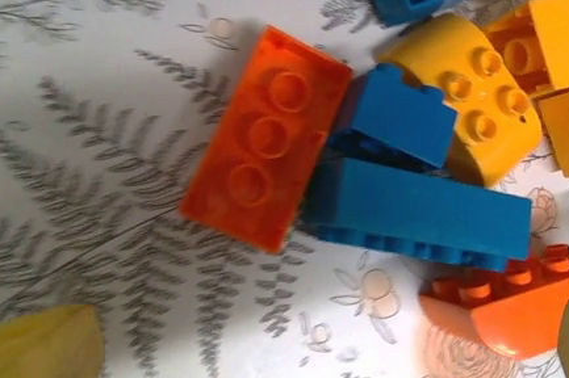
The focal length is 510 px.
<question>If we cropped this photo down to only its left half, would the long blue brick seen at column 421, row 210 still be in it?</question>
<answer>No.</answer>
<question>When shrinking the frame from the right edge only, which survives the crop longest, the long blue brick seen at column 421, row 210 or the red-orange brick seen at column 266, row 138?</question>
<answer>The red-orange brick.</answer>
